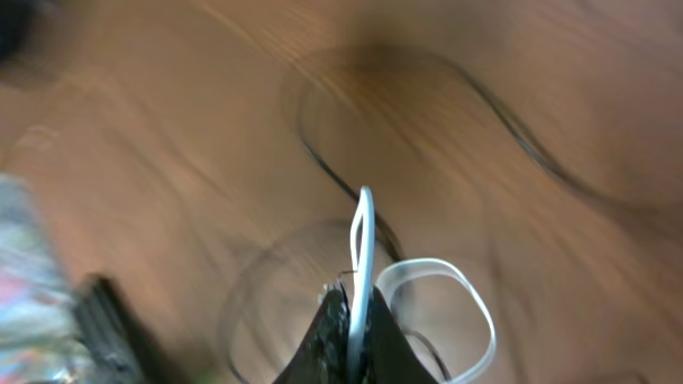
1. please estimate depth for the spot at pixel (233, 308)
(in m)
0.423 meters
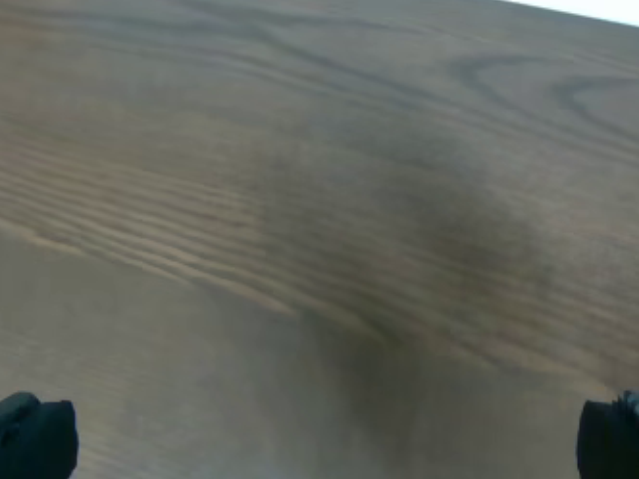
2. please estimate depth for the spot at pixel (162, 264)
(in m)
0.447 meters
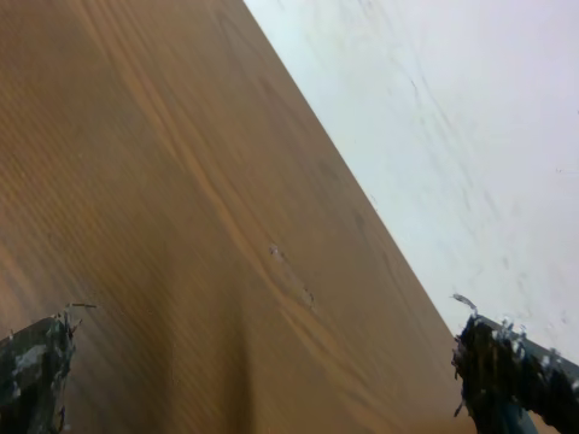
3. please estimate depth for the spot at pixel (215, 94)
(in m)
0.400 meters
